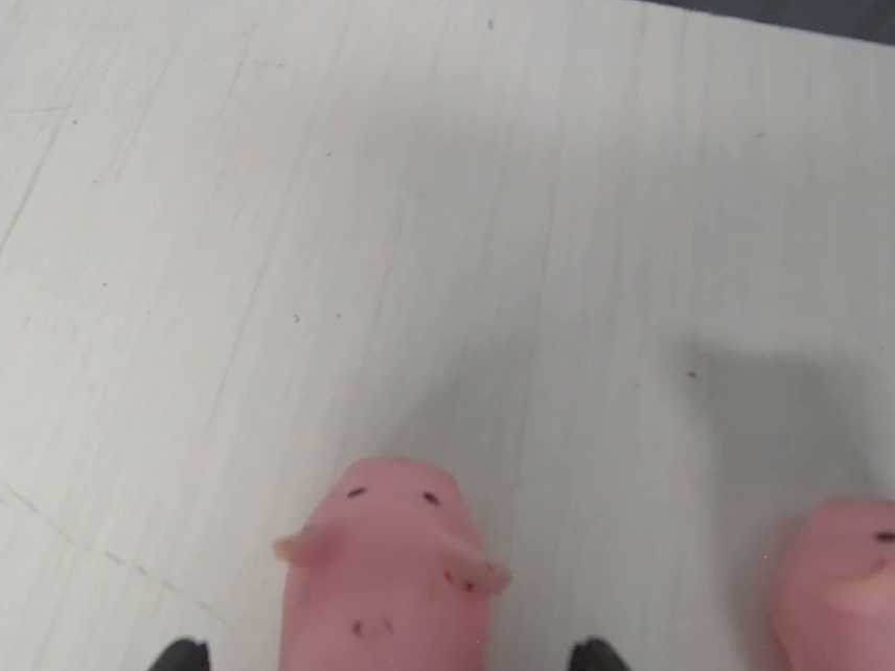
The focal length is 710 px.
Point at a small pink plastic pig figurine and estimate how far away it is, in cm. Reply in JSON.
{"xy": [395, 581], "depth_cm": 9.7}
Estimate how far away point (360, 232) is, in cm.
14.9
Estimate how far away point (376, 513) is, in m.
0.102
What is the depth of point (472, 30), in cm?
17.0
